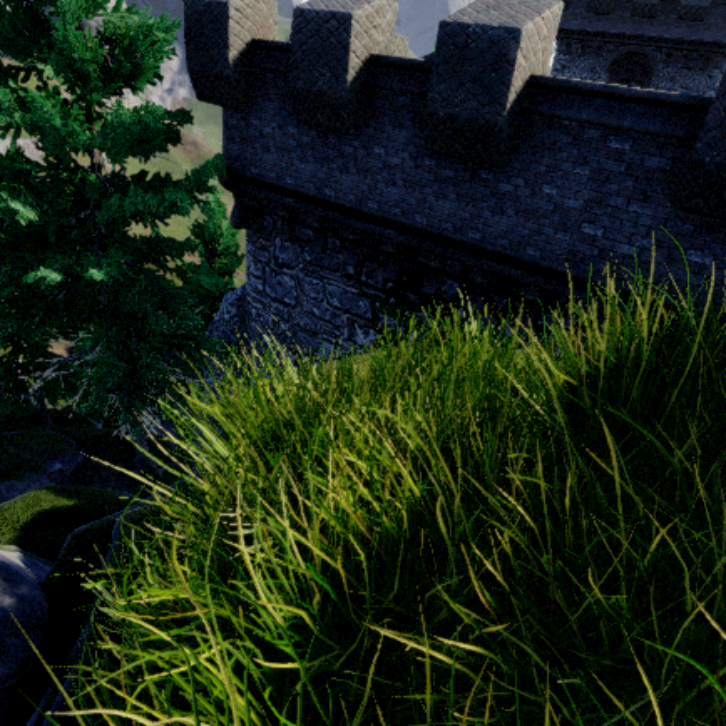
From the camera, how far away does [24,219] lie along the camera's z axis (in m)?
9.82

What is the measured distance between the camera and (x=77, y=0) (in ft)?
31.0

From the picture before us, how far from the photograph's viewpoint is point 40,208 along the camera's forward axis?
10.1 metres

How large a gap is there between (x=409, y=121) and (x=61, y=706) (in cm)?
929

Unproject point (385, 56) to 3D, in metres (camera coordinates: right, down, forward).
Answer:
(0.42, -5.19, 9.37)

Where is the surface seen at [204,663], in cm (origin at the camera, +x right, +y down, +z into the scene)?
(-46, 88, 156)

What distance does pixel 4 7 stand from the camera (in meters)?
9.84

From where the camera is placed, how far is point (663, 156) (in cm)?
715

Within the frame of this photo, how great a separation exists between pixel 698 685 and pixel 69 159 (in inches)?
465

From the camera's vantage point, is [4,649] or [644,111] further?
[644,111]

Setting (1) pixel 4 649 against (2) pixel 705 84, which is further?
(2) pixel 705 84

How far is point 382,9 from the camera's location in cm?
939

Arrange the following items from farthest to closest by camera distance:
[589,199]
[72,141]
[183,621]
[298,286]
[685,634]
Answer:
[298,286], [72,141], [589,199], [183,621], [685,634]

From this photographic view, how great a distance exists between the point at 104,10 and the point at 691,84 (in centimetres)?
3202

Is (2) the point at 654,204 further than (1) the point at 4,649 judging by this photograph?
Yes

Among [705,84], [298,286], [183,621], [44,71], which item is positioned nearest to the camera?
[183,621]

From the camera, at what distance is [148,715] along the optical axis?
1.90 metres

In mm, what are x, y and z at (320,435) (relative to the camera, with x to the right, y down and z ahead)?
(-197, 351, 2559)

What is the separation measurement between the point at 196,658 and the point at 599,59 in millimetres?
39521

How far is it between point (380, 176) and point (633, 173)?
174 inches

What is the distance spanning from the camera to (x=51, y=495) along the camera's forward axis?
7861 millimetres

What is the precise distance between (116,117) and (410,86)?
4.94 meters

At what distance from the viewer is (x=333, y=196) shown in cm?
1093
